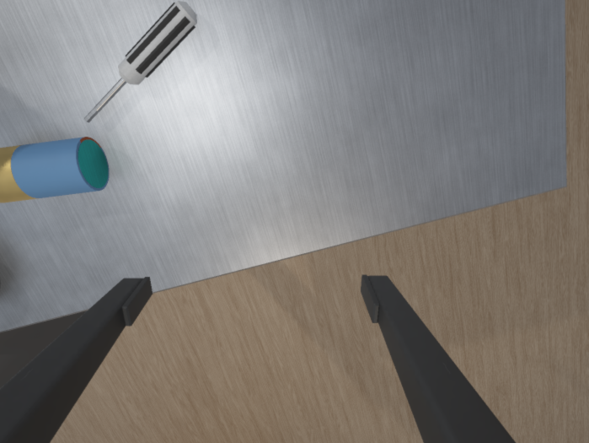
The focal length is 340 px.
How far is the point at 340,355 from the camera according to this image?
1.262 m

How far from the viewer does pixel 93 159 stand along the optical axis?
0.209 m

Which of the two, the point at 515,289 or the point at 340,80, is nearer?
the point at 340,80

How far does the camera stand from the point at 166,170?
22.8 cm

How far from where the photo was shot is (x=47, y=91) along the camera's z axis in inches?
8.30

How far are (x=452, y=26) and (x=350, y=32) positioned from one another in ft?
0.199

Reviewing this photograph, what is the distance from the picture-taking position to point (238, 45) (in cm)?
20.5

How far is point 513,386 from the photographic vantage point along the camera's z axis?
1.327 meters

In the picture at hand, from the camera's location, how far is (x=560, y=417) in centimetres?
138.5

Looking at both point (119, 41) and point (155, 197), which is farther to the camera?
point (155, 197)

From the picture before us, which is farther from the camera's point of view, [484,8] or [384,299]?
[484,8]

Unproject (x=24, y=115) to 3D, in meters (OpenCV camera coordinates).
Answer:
(-0.170, -0.067, 0.215)

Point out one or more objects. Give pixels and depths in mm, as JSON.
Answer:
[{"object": "screwdriver", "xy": [152, 50], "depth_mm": 192}, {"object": "battery", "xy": [48, 170], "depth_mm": 194}]

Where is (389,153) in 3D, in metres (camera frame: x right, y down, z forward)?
(0.064, -0.045, 0.228)

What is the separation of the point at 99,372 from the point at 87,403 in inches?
6.53

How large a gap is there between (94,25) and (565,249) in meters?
1.405

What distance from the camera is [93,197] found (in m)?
0.233

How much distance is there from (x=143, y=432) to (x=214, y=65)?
5.211ft
